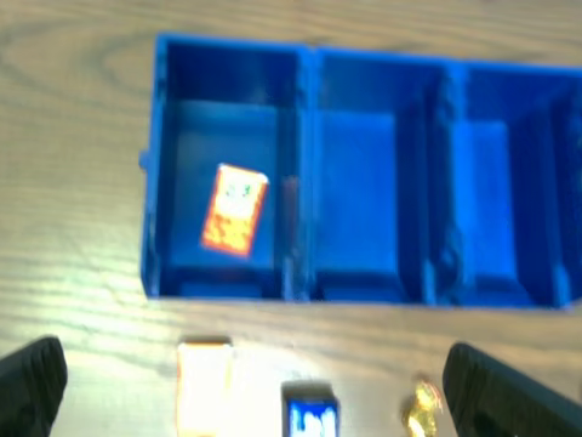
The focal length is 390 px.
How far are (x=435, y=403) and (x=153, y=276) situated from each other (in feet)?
0.77

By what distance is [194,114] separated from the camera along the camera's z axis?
1.028ft

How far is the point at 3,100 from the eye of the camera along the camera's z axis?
29.0 centimetres

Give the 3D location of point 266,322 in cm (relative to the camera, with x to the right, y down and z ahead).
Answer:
(-2.0, 8.1, 30.5)

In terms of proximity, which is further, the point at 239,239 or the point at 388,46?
the point at 388,46

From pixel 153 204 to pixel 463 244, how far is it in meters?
0.19

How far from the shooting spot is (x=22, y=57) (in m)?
0.30

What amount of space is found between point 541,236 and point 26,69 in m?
0.43

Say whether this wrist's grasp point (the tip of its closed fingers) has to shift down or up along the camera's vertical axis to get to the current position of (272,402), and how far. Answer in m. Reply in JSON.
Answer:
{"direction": "down", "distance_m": 0.103}

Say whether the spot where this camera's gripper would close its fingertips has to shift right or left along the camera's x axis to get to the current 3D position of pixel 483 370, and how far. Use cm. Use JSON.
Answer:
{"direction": "right", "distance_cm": 4.9}

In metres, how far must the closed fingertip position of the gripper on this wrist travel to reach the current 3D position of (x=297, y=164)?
0.17

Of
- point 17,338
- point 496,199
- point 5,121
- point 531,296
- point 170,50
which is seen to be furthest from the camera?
point 496,199

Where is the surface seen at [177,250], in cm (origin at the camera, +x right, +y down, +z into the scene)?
(-8.8, 2.5, 29.7)

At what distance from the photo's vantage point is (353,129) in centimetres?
33.9

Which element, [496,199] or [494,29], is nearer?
[496,199]

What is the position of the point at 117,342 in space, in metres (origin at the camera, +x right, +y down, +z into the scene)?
(-0.130, 0.093, 0.280)

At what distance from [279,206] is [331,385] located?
0.469 ft

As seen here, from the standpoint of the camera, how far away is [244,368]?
29.6cm

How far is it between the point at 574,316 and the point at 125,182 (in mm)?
388

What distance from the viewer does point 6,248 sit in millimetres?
274

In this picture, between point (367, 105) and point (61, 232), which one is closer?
point (61, 232)

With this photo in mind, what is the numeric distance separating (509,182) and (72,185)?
1.192ft

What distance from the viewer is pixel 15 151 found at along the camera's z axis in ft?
0.94

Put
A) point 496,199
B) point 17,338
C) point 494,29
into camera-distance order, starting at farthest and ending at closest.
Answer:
1. point 494,29
2. point 496,199
3. point 17,338

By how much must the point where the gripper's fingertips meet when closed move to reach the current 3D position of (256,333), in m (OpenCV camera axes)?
(-0.016, 0.052, 0.206)

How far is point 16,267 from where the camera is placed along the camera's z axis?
0.27 meters

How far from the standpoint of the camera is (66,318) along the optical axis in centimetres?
27.6
